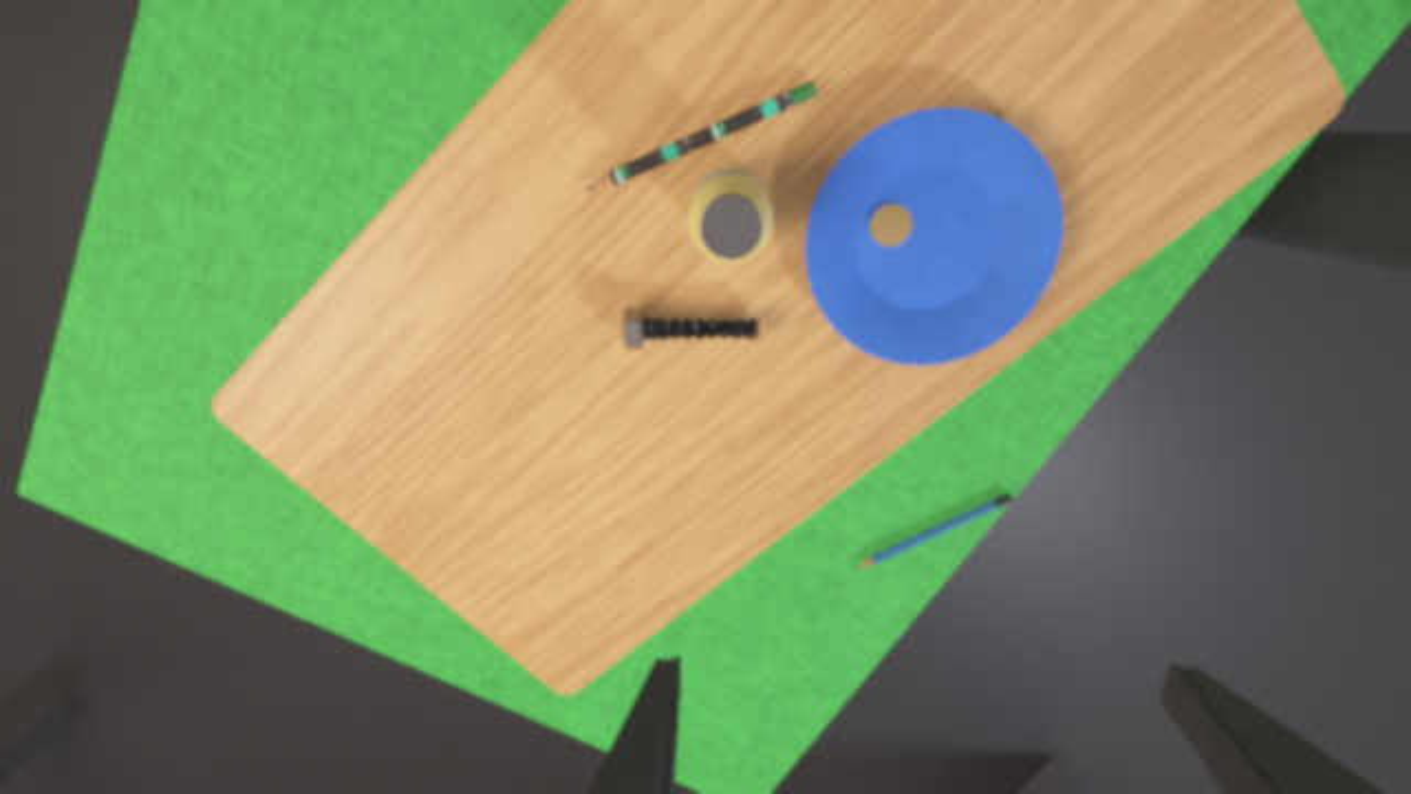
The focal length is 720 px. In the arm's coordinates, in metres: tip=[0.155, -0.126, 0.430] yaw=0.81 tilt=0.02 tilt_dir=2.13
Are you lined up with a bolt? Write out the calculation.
Bolt: pixel (680, 329)
Spot straight below the gripper: (760, 234)
Error right in the image ≈ -0.049 m
Error up in the image ≈ -0.056 m
Image right, in the arm's axes = (cos(yaw), sin(yaw)) = (cos(0.81), sin(0.81)) = (0.689, 0.724)
Image up, in the arm's axes = (-sin(yaw), cos(yaw)) = (-0.724, 0.689)
Move = error right * image right + error up * image up = -0.049 * (0.689, 0.724) + (-0.056) * (-0.724, 0.689) = (0.007, -0.074) m
New position = tip + move = (0.155, -0.126) + (0.007, -0.074) = (0.162, -0.200) m
Distance to move = sqrt(0.007^2 + (-0.074)^2) = 0.074 m
Lined up (within 0.02 m)? 0.074 >= 0.02, so no
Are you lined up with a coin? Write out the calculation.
Coin: pixel (891, 226)
Spot straight below the gripper: (760, 234)
Error right in the image ≈ 0.078 m
Error up in the image ≈ 0.007 m
Image right, in the arm's axes = (cos(yaw), sin(yaw)) = (cos(0.81), sin(0.81)) = (0.689, 0.724)
Image up, in the arm's axes = (-sin(yaw), cos(yaw)) = (-0.724, 0.689)
Move = error right * image right + error up * image up = 0.078 * (0.689, 0.724) + 0.007 * (-0.724, 0.689) = (0.049, 0.061) m
New position = tip + move = (0.155, -0.126) + (0.049, 0.061) = (0.204, -0.065) m
Distance to move = sqrt(0.049^2 + 0.061^2) = 0.078 m
Lined up (within 0.02 m)? 0.078 >= 0.02, so no
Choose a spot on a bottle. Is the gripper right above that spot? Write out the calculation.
Bottle: pixel (730, 215)
Spot straight below the gripper: (760, 234)
Error right in the image ≈ -0.020 m
Error up in the image ≈ 0.024 m
Image right, in the arm's axes = (cos(yaw), sin(yaw)) = (cos(0.81), sin(0.81)) = (0.689, 0.724)
Image up, in the arm's axes = (-sin(yaw), cos(yaw)) = (-0.724, 0.689)
Move = error right * image right + error up * image up = -0.020 * (0.689, 0.724) + 0.024 * (-0.724, 0.689) = (-0.031, 0.002) m
New position = tip + move = (0.155, -0.126) + (-0.031, 0.002) = (0.124, -0.124) m
Distance to move = sqrt((-0.031)^2 + 0.002^2) = 0.031 m
Lined up (within 0.02 m)? 0.031 >= 0.02, so no
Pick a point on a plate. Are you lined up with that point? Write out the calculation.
Plate: pixel (953, 241)
Spot straight below the gripper: (760, 234)
Error right in the image ≈ 0.117 m
Error up in the image ≈ -0.003 m
Image right, in the arm's axes = (cos(yaw), sin(yaw)) = (cos(0.81), sin(0.81)) = (0.689, 0.724)
Image up, in the arm's axes = (-sin(yaw), cos(yaw)) = (-0.724, 0.689)
Move = error right * image right + error up * image up = 0.117 * (0.689, 0.724) + (-0.003) * (-0.724, 0.689) = (0.083, 0.083) m
New position = tip + move = (0.155, -0.126) + (0.083, 0.083) = (0.238, -0.043) m
Distance to move = sqrt(0.083^2 + 0.083^2) = 0.117 m
Lined up (within 0.02 m)? 0.117 >= 0.02, so no
